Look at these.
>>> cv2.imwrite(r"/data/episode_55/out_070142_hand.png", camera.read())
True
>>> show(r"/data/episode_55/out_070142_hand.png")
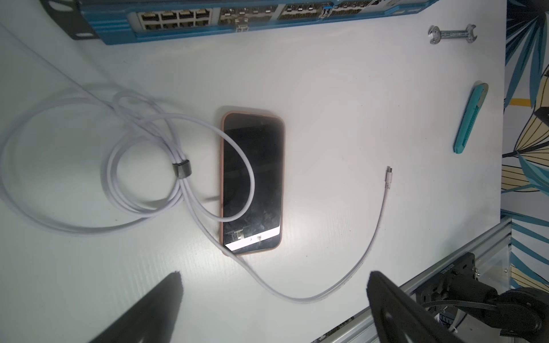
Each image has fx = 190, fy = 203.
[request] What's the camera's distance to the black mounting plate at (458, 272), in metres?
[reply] 0.403 m
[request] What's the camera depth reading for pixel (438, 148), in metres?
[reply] 0.372 m
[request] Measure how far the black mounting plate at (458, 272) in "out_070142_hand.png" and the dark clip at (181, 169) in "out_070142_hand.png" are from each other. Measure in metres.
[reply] 0.562 m
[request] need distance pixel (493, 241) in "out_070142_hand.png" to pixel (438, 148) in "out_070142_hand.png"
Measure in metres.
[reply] 0.346 m
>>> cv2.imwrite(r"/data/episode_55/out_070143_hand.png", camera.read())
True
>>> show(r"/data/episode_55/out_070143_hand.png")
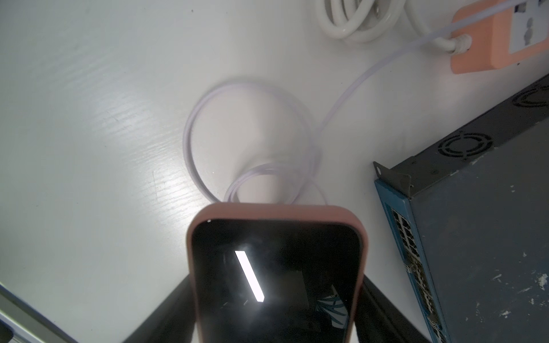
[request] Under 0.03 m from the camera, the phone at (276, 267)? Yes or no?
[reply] no
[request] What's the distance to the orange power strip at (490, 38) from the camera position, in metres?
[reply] 0.144 m
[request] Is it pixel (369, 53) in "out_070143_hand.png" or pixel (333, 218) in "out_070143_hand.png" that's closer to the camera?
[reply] pixel (333, 218) in "out_070143_hand.png"
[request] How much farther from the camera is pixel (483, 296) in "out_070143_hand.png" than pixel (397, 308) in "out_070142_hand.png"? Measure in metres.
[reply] 0.159 m
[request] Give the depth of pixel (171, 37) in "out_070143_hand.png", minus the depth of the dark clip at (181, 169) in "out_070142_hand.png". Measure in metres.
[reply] -0.044 m
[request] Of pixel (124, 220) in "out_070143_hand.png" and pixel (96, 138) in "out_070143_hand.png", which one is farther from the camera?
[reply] pixel (124, 220) in "out_070143_hand.png"
